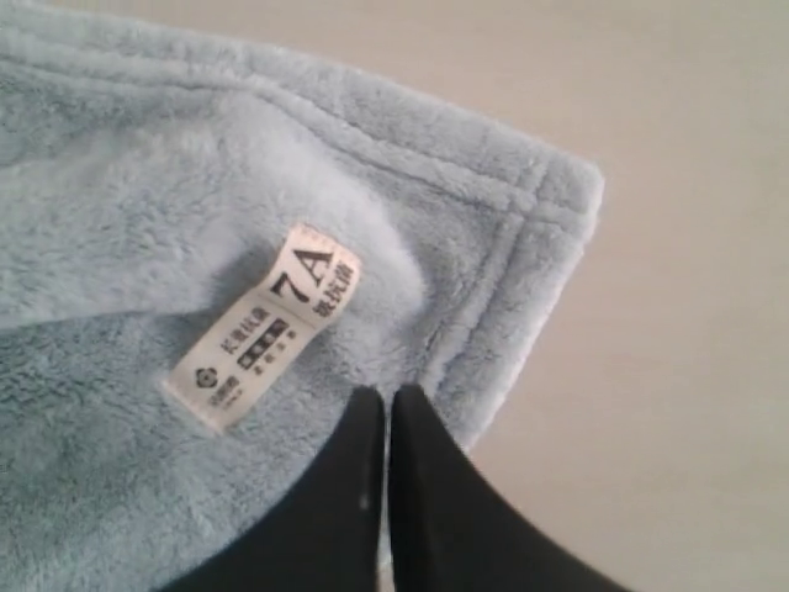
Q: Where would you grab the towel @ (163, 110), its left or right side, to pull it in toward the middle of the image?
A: right
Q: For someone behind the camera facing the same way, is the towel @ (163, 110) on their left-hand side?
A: yes
